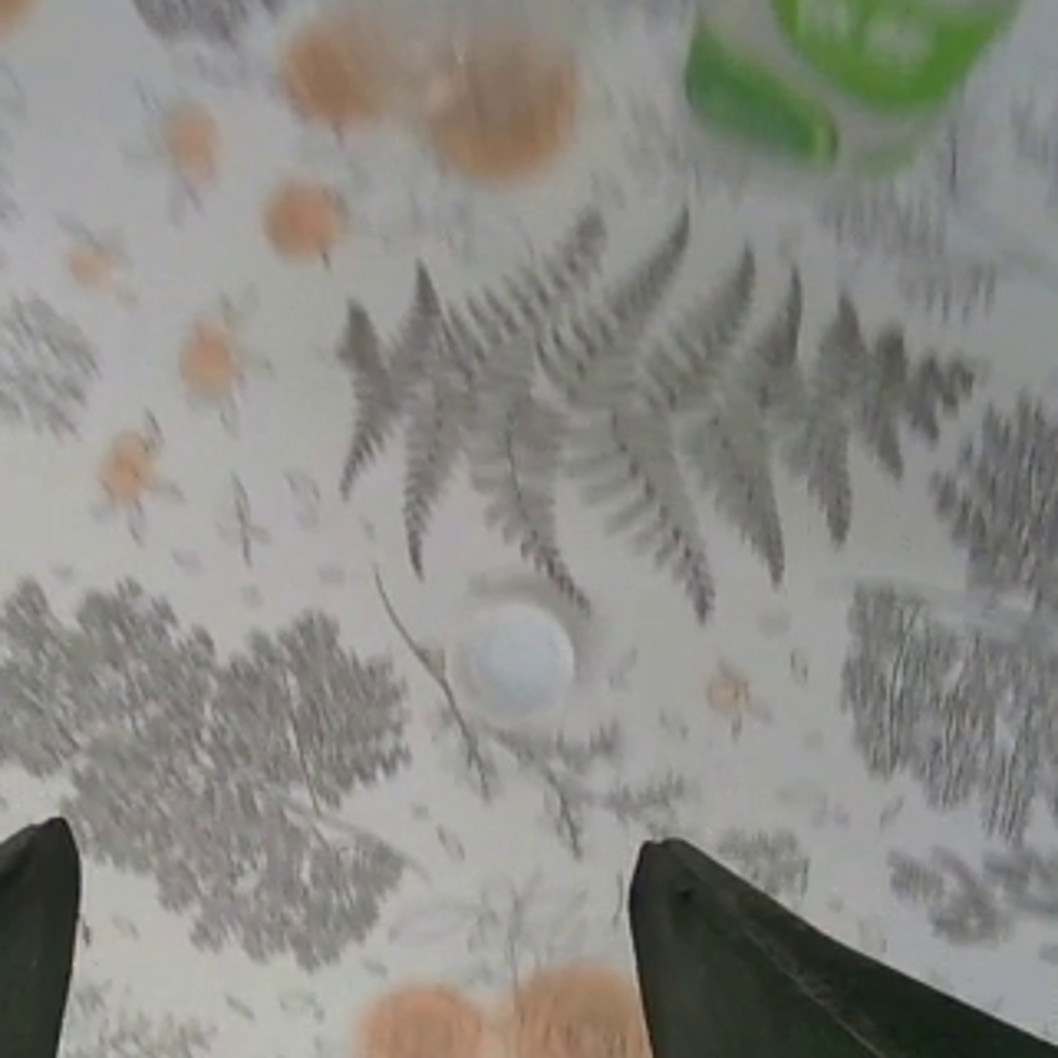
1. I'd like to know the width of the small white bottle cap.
3.1 cm
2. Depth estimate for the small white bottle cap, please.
32.7 cm
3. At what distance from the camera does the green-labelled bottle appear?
23.8 cm
